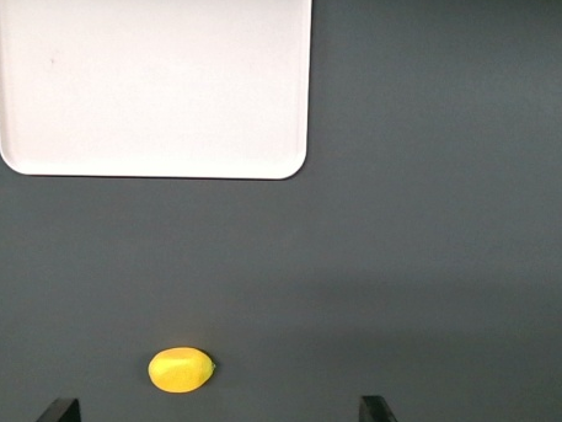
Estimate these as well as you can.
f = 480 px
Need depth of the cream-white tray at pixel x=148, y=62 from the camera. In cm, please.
The camera is separated from the cream-white tray at pixel x=148, y=62 by 58 cm.
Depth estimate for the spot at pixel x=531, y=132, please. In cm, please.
From the lens, the spot at pixel x=531, y=132 is about 60 cm away.
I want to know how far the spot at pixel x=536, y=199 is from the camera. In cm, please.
The z-distance from the camera to the spot at pixel x=536, y=199 is 61 cm.
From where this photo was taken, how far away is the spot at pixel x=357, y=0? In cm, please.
The range from the camera to the spot at pixel x=357, y=0 is 58 cm.
